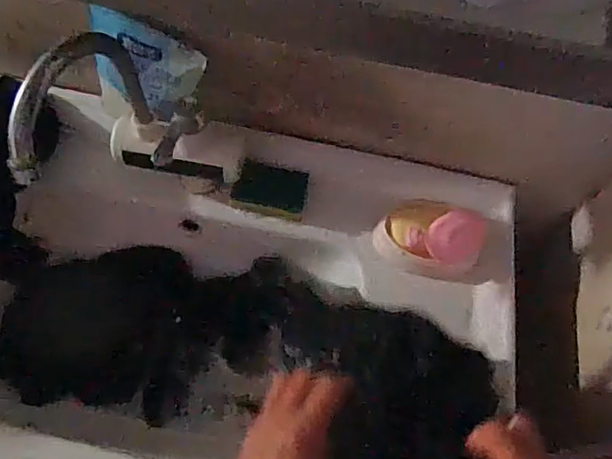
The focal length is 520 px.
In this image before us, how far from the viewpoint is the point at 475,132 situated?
652 mm

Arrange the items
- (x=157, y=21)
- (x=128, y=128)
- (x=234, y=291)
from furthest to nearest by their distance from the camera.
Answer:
1. (x=234, y=291)
2. (x=128, y=128)
3. (x=157, y=21)

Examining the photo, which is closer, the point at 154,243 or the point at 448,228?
the point at 448,228

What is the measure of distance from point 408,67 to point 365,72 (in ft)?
0.172

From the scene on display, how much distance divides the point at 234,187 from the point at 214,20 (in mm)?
194

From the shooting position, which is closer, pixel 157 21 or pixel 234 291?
pixel 157 21

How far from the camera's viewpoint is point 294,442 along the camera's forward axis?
371mm

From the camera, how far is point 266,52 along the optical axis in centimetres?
59.1

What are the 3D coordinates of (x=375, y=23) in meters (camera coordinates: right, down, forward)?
(0.080, -0.239, 0.598)

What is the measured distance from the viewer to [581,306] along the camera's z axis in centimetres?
60.5

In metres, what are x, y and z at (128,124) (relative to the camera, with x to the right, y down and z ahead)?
(-0.205, -0.121, 0.588)

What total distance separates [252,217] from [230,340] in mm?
156

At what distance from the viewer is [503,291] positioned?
1.975ft

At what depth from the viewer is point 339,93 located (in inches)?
25.02

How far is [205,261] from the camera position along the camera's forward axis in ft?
2.169

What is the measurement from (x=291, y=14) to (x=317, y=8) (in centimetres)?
3.1

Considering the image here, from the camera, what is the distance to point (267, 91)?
612mm

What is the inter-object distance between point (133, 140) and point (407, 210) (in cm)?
33.1

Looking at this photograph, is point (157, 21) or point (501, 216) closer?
point (157, 21)

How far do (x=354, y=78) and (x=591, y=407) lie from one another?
1.463ft

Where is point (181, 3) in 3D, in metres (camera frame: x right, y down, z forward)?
(-0.128, -0.233, 0.524)

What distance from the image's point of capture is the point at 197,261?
0.663 m

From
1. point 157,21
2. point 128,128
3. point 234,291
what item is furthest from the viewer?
point 234,291
